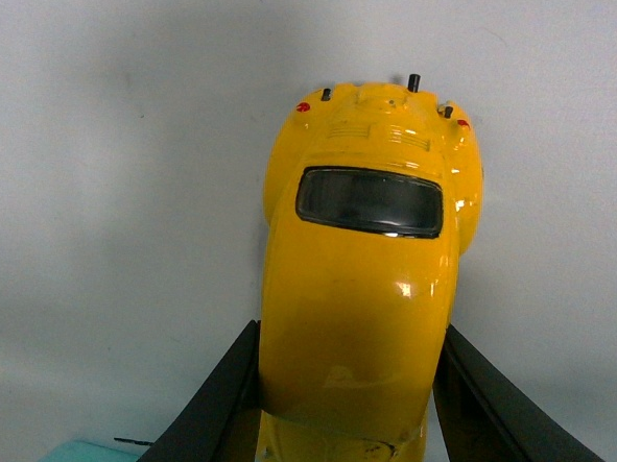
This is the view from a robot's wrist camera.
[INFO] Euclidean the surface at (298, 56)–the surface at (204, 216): 2.1 inches
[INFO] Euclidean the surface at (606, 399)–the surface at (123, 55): 6.4 inches
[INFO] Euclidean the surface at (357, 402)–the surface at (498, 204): 2.3 inches
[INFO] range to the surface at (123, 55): 4.6 inches
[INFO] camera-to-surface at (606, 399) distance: 4.3 inches
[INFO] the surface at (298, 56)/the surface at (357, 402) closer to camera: the surface at (357, 402)
